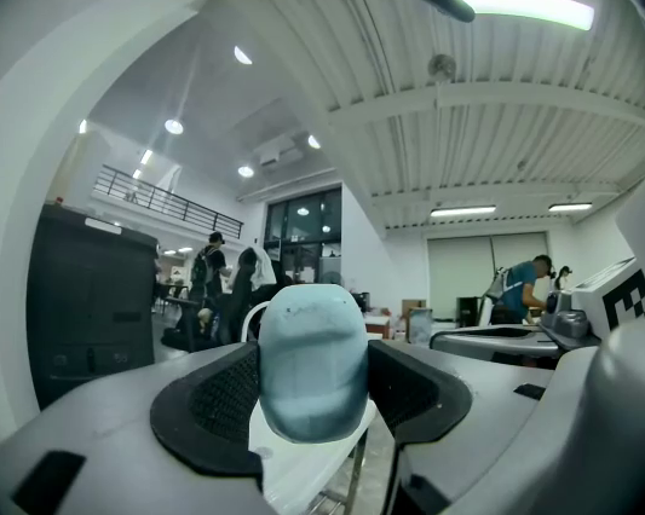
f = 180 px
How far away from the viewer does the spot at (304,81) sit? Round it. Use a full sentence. The spot at (304,81) appears at a camera distance of 108 cm.
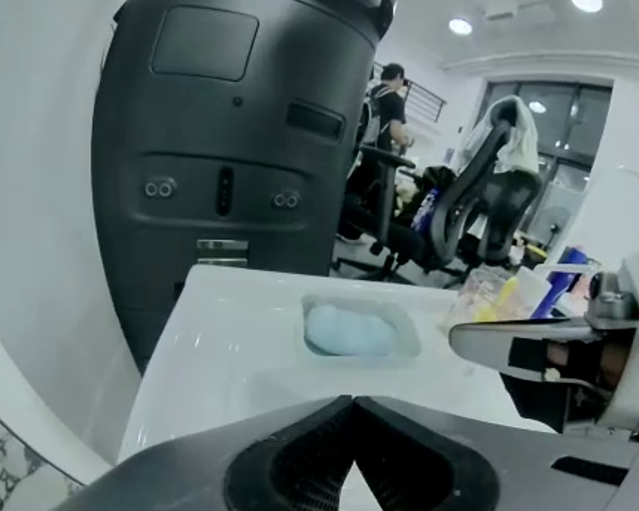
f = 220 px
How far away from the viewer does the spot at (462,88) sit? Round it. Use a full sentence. The spot at (462,88) appears at a camera distance of 455 cm.
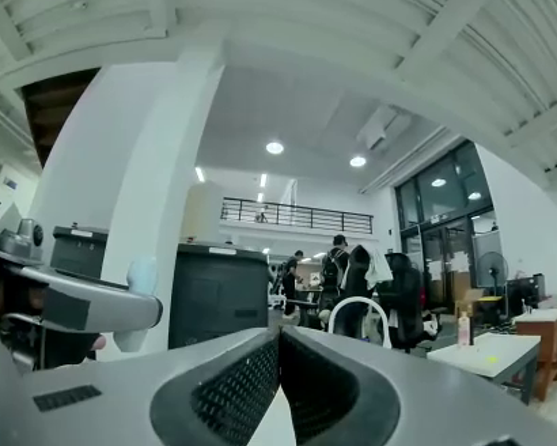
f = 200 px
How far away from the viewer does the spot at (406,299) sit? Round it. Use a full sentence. The spot at (406,299) appears at a camera distance of 149 cm.
